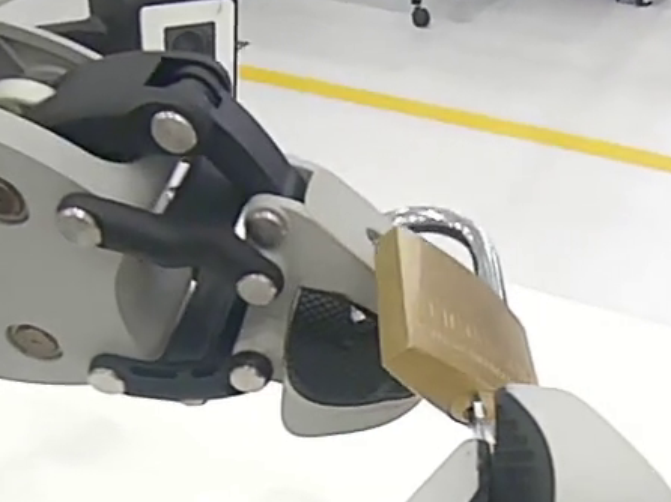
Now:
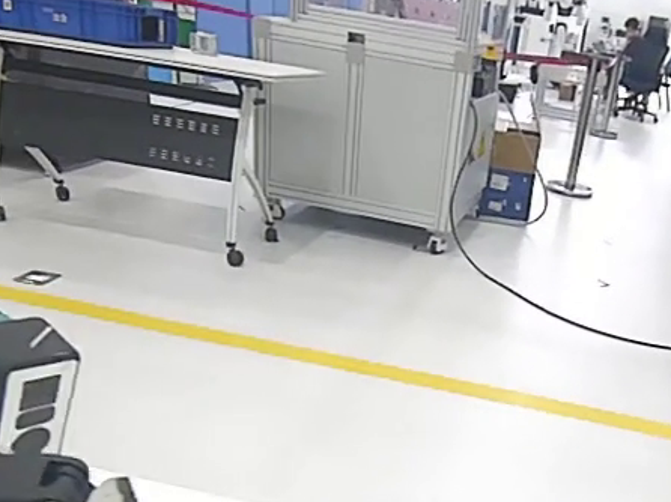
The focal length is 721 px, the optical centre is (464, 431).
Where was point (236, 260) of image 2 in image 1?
[422, 20]
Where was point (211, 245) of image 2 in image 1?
[395, 4]
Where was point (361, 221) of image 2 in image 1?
out of view
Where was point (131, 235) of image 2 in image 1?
out of view
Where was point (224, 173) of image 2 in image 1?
out of view
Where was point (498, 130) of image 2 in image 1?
out of view
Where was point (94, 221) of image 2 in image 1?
out of view
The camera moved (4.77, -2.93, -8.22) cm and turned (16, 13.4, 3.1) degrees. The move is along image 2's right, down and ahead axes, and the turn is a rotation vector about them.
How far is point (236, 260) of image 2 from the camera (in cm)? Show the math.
Match in image 1: (422, 20)
Lens distortion: small
Without the rotation = (422, 20) rotated by (-16, -13.4, -3.1) degrees = (245, 252)
Disparity in x = 245 − 236 = 9 px, too small to triangulate
Estimated depth ≈ 296.7 cm
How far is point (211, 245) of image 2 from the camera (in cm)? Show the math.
Match in image 1: (395, 4)
Lens distortion: too large to triangulate
Estimated depth ≈ 311.6 cm
